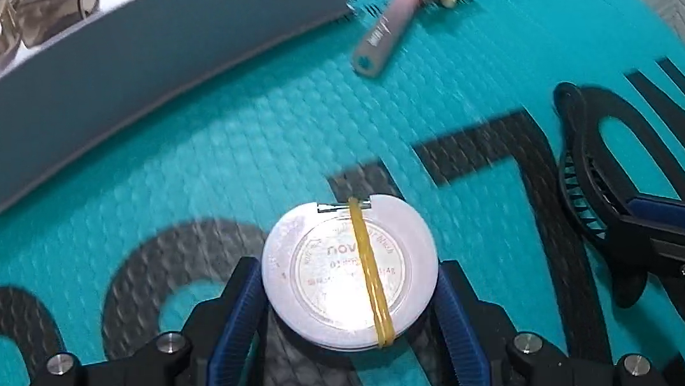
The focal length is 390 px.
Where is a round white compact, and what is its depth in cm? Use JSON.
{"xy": [350, 273], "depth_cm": 11.0}
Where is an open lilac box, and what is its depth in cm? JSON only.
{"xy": [143, 20], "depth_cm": 13.1}
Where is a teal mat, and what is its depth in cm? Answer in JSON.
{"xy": [474, 90], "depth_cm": 18.7}
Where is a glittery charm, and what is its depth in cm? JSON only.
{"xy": [410, 2], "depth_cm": 20.4}
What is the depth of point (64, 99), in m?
0.126
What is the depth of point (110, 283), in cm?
12.0
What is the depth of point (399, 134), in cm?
16.7
